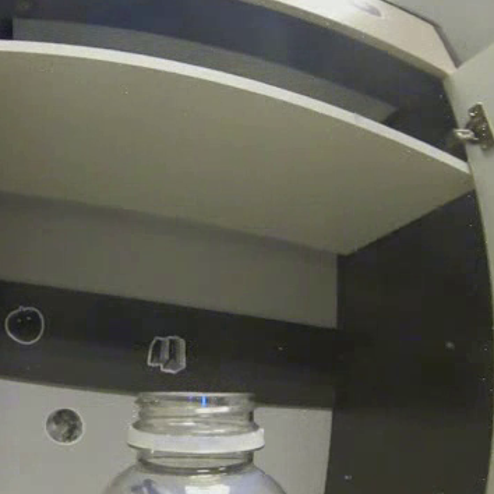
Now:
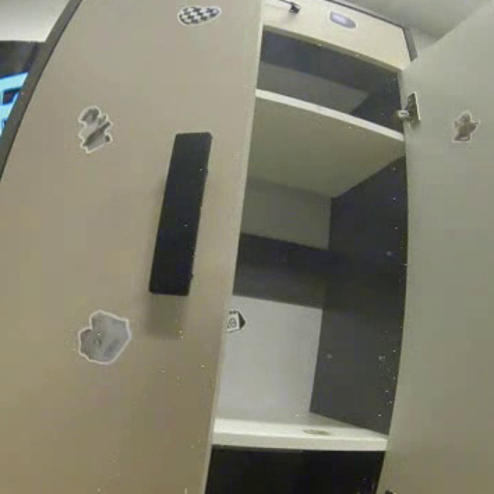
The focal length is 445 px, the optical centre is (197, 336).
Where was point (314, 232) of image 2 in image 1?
[317, 305]
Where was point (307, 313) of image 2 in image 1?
[313, 417]
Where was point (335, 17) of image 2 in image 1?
[354, 1]
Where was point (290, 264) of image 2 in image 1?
[288, 354]
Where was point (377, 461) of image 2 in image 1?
out of view
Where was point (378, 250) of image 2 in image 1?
[432, 337]
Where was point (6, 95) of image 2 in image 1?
out of view
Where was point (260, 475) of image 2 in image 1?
out of view
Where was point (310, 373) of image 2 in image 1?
out of view
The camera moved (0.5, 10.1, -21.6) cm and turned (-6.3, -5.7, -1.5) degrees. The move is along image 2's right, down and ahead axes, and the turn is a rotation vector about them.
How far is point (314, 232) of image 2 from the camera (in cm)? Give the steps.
In image 1: (317, 305)
Lens distortion: too large to triangulate
Depth by eye ≈ 71.8 cm
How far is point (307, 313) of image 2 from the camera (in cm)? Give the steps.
In image 1: (313, 417)
Lens distortion: too large to triangulate
Depth by eye ≈ 71.8 cm
